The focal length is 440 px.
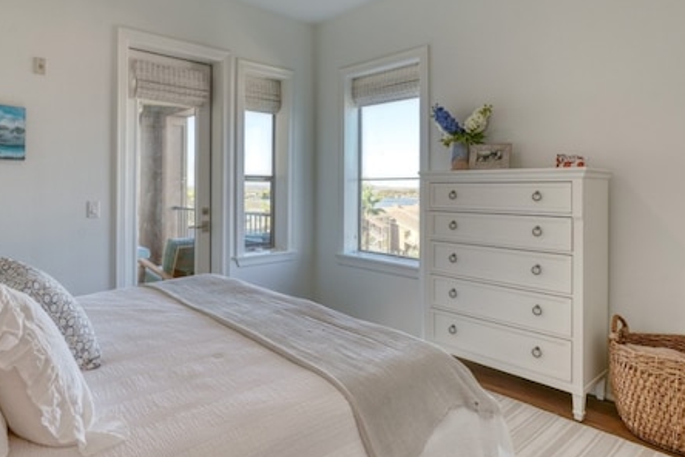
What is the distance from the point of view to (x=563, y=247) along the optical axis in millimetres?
2488

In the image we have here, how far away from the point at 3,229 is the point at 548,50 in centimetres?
348

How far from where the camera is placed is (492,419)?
1.64m

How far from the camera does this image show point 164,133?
3.86 m

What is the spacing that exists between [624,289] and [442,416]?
1773mm

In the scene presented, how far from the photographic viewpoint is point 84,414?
3.13 ft

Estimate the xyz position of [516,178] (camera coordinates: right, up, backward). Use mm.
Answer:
(949, 293, -2606)

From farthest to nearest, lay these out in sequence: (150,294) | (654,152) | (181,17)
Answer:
(181,17)
(654,152)
(150,294)

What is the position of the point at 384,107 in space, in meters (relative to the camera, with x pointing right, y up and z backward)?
(0.35, 1.06, -3.85)

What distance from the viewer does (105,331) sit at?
62.5 inches

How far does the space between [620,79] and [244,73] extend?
2.59m

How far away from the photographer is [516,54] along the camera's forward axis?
297cm

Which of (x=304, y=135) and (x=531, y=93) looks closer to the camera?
(x=531, y=93)

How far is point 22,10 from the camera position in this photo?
7.70 feet

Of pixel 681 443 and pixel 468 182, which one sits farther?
pixel 468 182

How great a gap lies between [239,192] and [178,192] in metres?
0.68

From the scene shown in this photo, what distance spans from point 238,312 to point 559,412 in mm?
1867

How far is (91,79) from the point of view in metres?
2.69

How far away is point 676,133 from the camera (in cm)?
249

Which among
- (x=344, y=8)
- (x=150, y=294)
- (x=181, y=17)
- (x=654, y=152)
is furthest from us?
(x=344, y=8)

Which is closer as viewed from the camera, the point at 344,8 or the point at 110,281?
the point at 110,281

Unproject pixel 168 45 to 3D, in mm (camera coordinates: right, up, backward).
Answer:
(-1284, 1352, -3027)

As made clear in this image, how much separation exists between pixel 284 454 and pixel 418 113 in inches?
116
